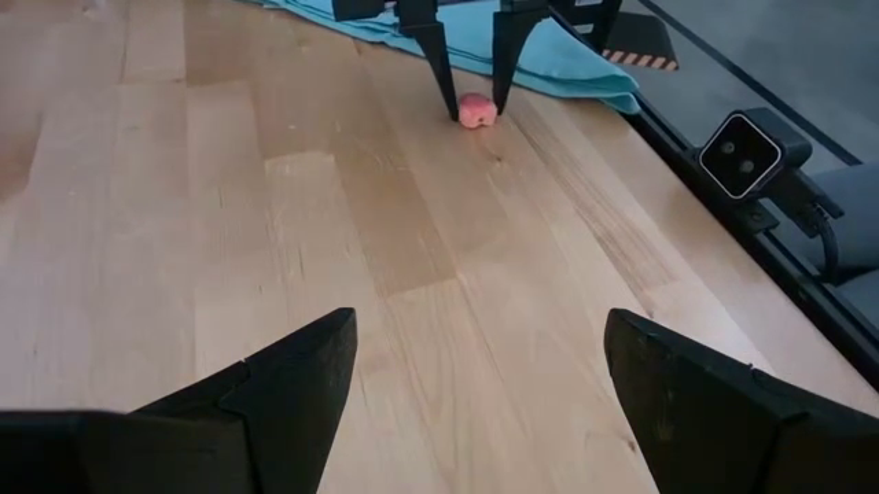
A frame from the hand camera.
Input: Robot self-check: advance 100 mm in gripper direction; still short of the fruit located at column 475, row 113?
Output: yep
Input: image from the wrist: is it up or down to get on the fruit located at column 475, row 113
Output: Shift up.
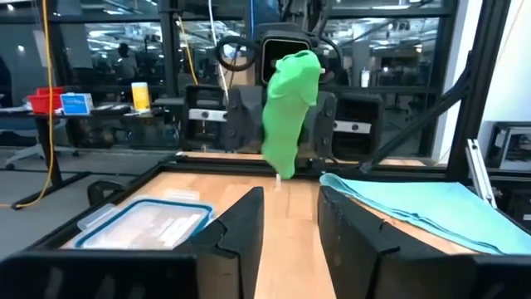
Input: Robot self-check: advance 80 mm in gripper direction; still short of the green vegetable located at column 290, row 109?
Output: nope
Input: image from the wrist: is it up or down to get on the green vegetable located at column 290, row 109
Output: Shift up.
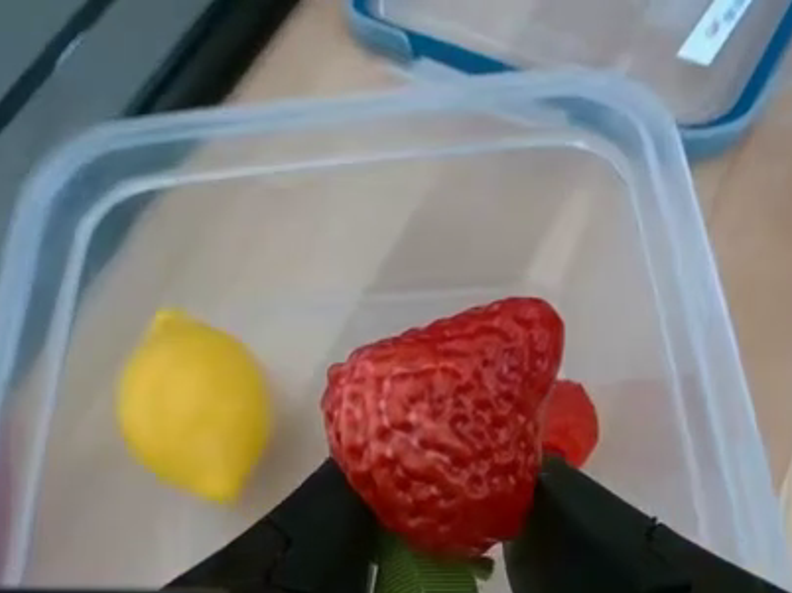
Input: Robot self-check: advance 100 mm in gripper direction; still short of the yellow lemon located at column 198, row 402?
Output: nope
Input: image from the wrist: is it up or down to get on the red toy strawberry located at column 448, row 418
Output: Shift up.
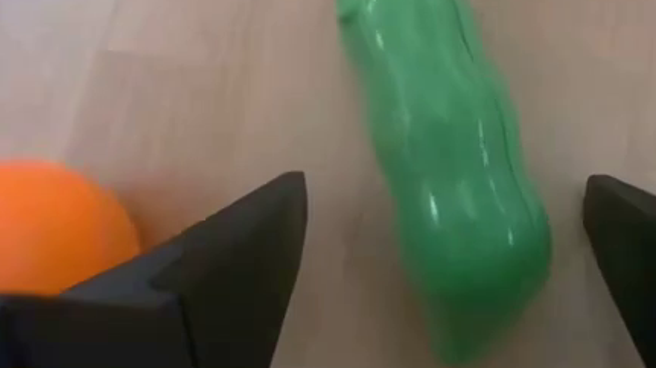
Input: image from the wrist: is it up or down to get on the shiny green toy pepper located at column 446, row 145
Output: Shift up.
